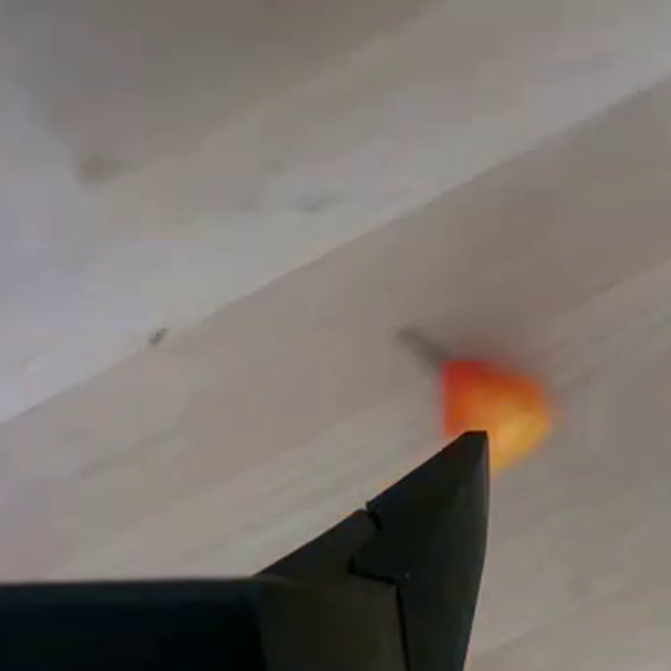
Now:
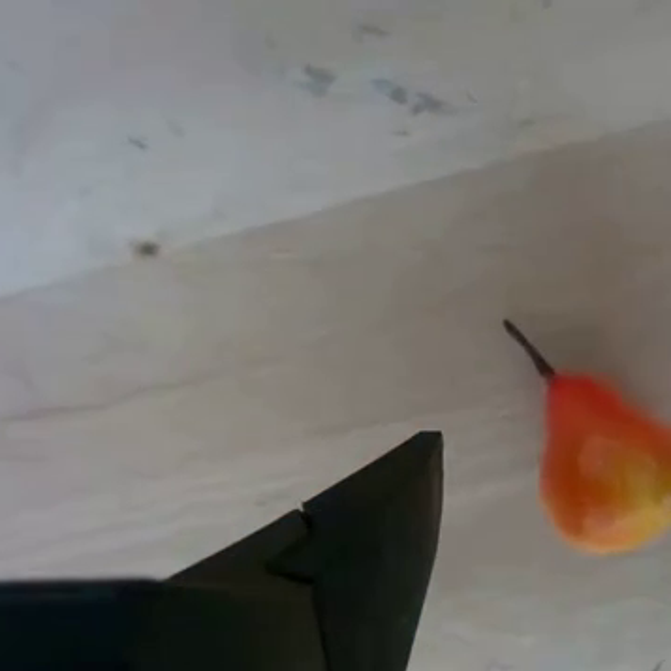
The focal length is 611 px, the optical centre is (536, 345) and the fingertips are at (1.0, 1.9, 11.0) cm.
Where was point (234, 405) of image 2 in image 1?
[234, 432]
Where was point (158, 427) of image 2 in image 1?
[184, 460]
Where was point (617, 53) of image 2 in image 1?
[444, 136]
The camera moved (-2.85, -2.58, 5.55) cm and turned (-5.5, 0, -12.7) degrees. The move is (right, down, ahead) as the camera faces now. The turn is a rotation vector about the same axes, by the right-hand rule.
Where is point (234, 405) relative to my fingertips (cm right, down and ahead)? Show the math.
In image 1: (234, 432)
Lens distortion: small
Corrected for the turn = (234, 432) rotated by (5.5, 0, 12.7) degrees = (230, 305)
Parallax in y = 305 - 405 = -100 px
Pixels from centre = 305 - 345 = -40 px
Depth = (focal length * move down - pixels from centre * move ahead) / parallax = (611 * (-2.58) - (-40) * 5.55) / (-100) = (-1576.38 - (-222)) / (-100) = -1354.38 / (-100) = 13.5 cm
Right of the camera = (x - centre x) * depth / focal length = (234 - 536) * 13.5 / 611 = -6.7 cm
Down from the camera = (y - centre y) * depth / focal length = (405 - 345) * 13.5 / 611 = 1.3 cm
Offset = (right, down, depth) - fingertips = (-6.7, 1.3, 13.5) - (1.0, 1.9, 11.0) = (-7.7, -0.6, 2.5) cm
Between the fingers? no
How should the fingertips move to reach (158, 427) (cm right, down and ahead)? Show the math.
In image 1: (184, 460)
Lens distortion: small
Corrected for the turn = (184, 460) rotated by (5.5, 0, 12.7) degrees = (176, 321)
Parallax in y = 321 - 427 = -106 px
Pixels from centre = 321 - 345 = -24 px
Depth = (focal length * move down - pixels from centre * move ahead) / parallax = (611 * (-2.58) - (-24) * 5.55) / (-106) = (-1576.38 - (-133.2)) / (-106) = -1443.18 / (-106) = 13.6 cm
Right of the camera = (x - centre x) * depth / focal length = (158 - 536) * 13.6 / 611 = -8.4 cm
Down from the camera = (y - centre y) * depth / focal length = (427 - 345) * 13.6 / 611 = 1.8 cm
Offset = (right, down, depth) - fingertips = (-8.4, 1.8, 13.6) - (1.0, 1.9, 11.0) = (-9.4, -0.1, 2.6) cm
Between the fingers? no
